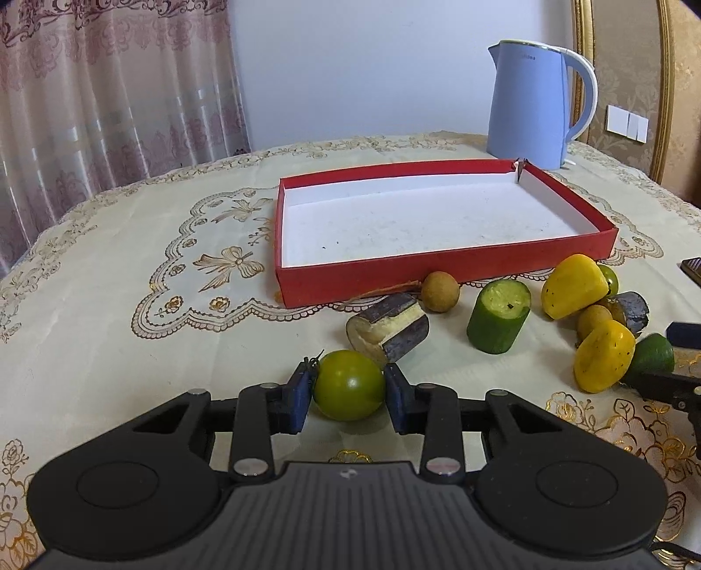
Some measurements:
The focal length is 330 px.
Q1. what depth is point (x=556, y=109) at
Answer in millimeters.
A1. 414

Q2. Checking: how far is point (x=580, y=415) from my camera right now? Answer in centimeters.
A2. 13.9

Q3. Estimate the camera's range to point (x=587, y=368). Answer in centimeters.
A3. 14.4

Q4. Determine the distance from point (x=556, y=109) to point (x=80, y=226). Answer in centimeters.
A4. 84.6

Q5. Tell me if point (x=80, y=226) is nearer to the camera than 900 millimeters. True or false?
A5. true

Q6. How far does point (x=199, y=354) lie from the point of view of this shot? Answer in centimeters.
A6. 19.9

